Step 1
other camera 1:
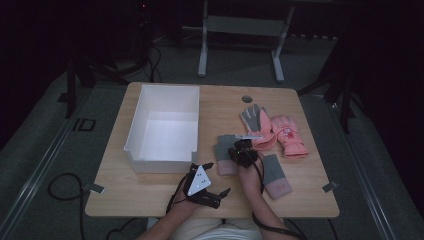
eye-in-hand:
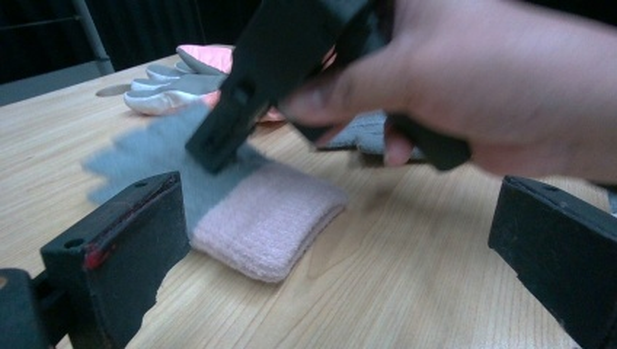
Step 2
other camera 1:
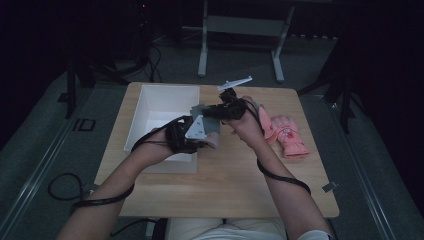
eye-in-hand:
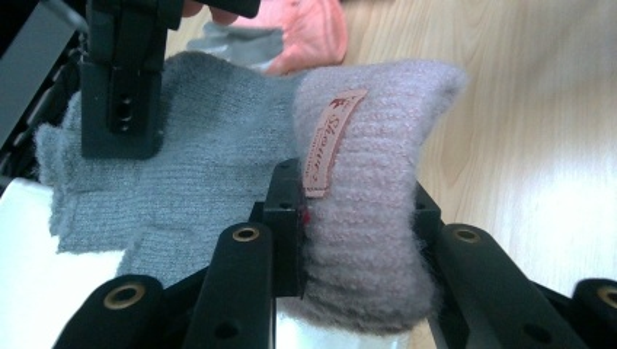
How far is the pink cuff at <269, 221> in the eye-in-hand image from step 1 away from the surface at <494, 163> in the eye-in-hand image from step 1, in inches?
~4.3 inches
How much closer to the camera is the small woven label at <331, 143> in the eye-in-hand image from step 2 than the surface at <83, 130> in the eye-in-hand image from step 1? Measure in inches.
9.3 inches
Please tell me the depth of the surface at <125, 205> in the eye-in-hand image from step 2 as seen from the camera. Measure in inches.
~5.1 inches
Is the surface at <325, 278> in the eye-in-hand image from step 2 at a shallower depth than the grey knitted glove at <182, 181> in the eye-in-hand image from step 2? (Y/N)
Y
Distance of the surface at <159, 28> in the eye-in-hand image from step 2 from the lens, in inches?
~3.4 inches
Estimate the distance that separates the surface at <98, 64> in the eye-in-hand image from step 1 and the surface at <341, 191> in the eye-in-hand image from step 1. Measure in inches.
~66.2 inches
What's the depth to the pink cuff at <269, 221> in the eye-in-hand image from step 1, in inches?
~6.6 inches
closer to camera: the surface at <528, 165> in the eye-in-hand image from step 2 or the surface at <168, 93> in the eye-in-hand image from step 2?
the surface at <168, 93> in the eye-in-hand image from step 2
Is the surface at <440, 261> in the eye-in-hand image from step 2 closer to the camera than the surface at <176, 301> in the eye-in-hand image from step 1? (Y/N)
Y
